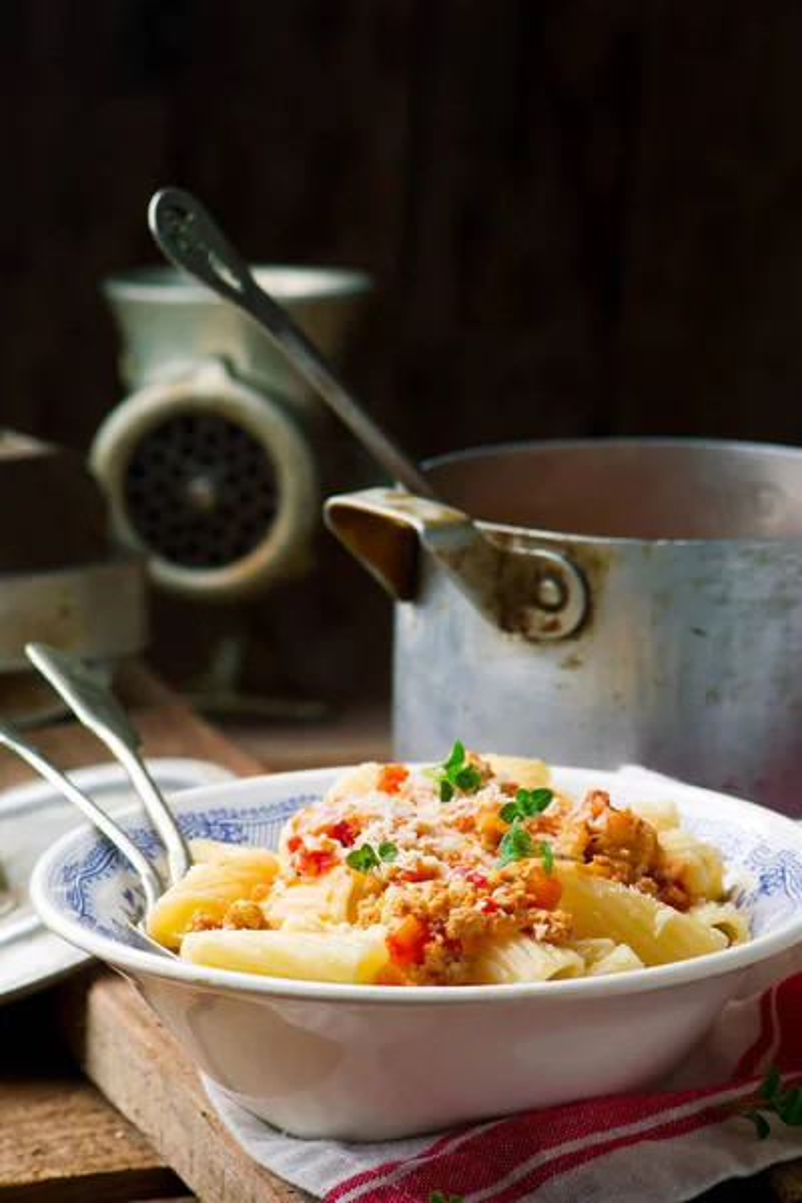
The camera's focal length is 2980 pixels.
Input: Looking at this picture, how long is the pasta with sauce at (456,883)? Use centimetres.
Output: 15.2
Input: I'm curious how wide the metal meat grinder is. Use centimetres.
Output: 10.4
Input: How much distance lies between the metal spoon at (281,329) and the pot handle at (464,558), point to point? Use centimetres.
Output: 10.6
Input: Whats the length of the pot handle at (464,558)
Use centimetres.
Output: 8.9
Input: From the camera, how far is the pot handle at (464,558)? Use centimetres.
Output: 93.3
